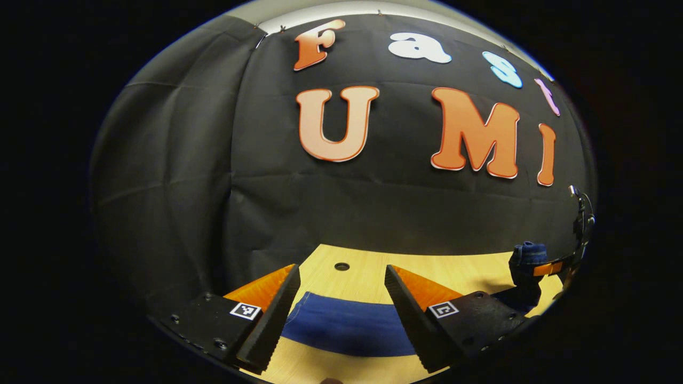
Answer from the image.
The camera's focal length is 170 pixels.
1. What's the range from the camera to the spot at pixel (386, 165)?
Around 53.2 cm.
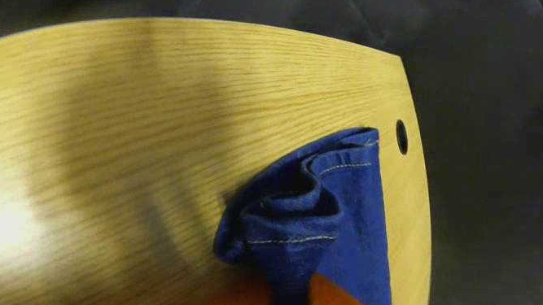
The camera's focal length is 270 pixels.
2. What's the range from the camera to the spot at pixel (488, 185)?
Around 38.6 cm.
